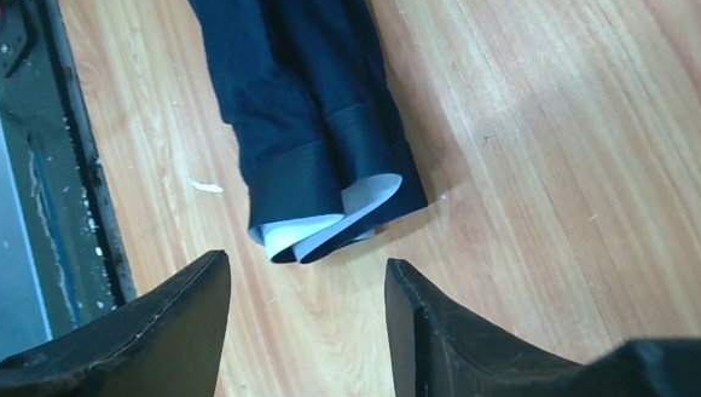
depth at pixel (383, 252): 24.6 cm
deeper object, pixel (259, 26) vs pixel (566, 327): pixel (259, 26)
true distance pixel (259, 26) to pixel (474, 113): 10.1 cm
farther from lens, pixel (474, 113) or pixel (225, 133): pixel (225, 133)
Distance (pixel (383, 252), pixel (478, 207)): 5.2 cm
